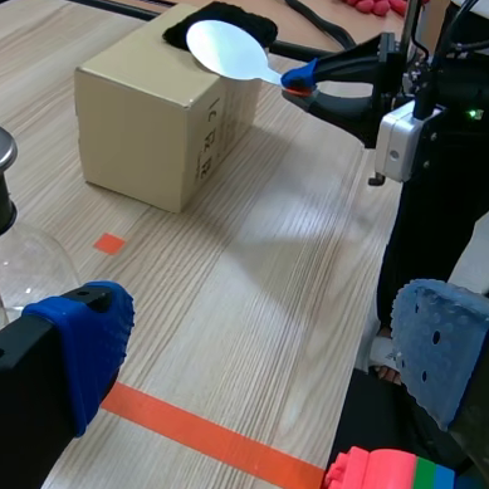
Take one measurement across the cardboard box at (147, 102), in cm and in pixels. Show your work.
Actual span: about 12.9 cm
Edges: (104, 52), (210, 174)
Span in the image = sqrt((210 - 104)^2 + (174 - 52)^2) = 162 px
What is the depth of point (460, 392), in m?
0.101
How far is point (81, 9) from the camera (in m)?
0.673
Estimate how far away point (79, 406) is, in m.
0.107
